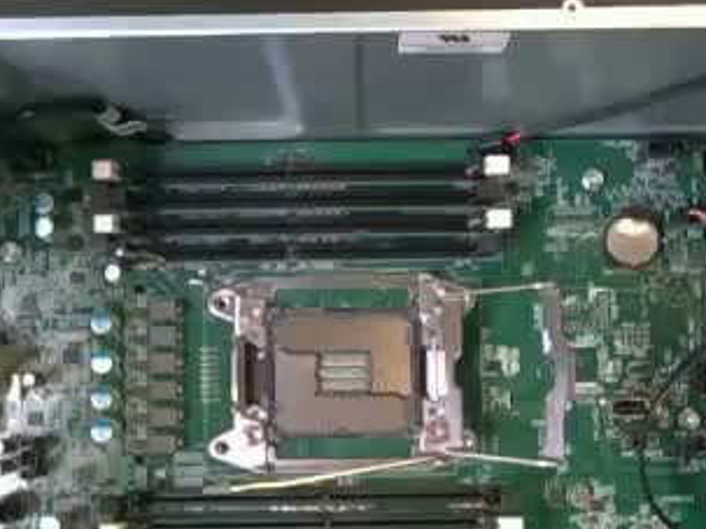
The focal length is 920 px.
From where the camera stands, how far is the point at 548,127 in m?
0.343

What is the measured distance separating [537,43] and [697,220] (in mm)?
153

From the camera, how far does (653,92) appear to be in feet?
0.961

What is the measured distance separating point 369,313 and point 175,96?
112 mm

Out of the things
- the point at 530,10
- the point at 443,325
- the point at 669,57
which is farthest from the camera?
the point at 443,325

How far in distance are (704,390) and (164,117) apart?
0.229m

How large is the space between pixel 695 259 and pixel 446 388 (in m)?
0.110

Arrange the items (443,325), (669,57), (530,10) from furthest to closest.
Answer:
(443,325) > (669,57) > (530,10)

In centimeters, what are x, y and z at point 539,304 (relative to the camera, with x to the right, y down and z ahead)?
(7.3, 1.6, 35.6)

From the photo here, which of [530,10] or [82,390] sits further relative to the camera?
[82,390]

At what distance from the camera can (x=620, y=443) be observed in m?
0.350

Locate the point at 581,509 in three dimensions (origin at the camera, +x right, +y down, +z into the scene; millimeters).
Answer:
(88, 95, 348)

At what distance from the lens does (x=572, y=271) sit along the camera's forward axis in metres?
0.357

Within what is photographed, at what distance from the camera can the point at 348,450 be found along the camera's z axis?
351mm

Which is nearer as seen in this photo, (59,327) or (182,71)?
(182,71)

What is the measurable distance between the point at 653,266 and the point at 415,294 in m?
0.094

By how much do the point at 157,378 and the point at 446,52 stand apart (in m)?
0.171

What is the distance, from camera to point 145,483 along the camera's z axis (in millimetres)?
353

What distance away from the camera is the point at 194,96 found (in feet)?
0.971

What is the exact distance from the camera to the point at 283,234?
36.0cm

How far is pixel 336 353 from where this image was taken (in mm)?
355

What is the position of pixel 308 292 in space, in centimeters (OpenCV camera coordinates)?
(-1.7, 1.1, 35.8)
